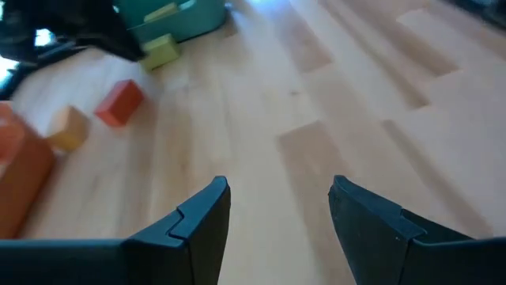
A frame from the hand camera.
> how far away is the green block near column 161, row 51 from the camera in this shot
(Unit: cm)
39.8 cm
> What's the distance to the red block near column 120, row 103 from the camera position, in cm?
33.7 cm
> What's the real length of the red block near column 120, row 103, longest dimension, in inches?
2.6 in
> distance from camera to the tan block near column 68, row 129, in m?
0.331 m
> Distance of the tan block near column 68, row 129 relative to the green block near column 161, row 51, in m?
0.172 m
